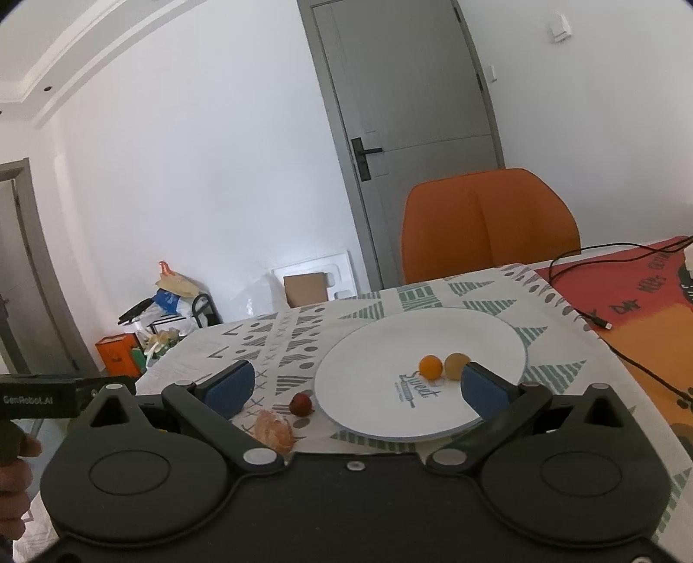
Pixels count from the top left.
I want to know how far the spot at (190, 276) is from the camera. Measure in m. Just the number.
1.9

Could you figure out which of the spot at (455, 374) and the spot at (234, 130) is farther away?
spot at (234, 130)

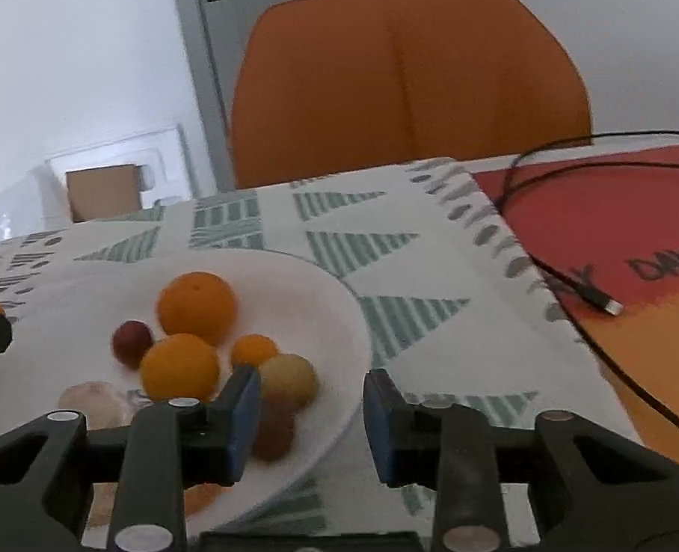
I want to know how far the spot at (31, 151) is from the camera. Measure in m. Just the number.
1.6

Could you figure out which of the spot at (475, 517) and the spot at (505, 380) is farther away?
spot at (505, 380)

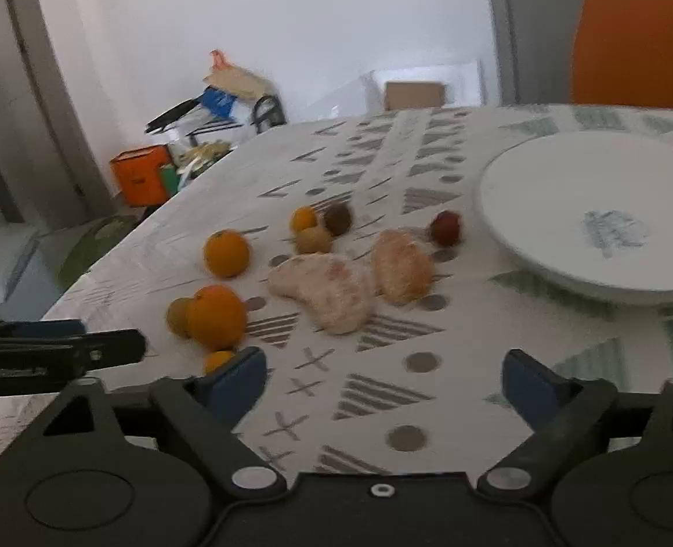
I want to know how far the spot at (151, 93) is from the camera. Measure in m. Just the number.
2.2

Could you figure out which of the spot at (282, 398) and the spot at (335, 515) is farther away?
spot at (282, 398)

